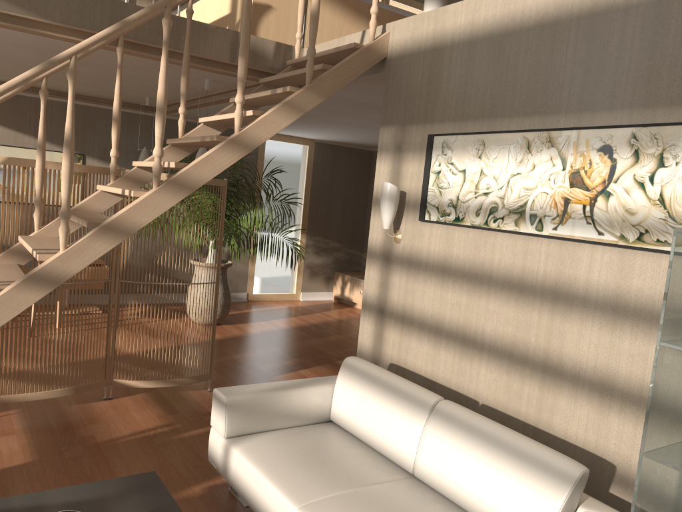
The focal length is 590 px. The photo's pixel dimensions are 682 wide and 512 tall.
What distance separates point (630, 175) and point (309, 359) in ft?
12.9

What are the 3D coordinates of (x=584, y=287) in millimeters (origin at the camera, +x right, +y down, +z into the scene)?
(1039, 135, 2521)

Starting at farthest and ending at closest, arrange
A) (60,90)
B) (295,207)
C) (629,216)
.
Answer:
(295,207), (60,90), (629,216)

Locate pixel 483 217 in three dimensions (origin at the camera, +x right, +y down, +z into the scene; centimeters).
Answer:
(72, -20, 298)

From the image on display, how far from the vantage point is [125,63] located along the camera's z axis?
465 centimetres

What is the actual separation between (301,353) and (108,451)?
8.90 ft

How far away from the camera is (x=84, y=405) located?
4.08 metres

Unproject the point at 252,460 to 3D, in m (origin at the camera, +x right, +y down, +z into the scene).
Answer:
(-0.40, 0.92, 2.67)

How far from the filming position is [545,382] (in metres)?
2.67

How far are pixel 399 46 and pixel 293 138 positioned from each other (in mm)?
5032

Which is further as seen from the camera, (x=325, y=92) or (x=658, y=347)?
(x=325, y=92)

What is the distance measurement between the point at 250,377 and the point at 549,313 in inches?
119

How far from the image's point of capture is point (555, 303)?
264cm

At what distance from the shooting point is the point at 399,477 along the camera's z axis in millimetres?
2608

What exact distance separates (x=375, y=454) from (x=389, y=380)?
355mm

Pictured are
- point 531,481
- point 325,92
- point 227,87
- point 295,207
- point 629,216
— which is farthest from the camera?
point 295,207

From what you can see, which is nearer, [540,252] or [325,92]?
[540,252]

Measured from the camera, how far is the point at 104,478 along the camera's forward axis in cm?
313

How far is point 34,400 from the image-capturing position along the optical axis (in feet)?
12.5

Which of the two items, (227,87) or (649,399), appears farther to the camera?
(227,87)

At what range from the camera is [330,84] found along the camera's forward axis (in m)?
3.48

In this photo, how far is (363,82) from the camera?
4094 mm

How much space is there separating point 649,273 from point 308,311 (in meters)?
6.14
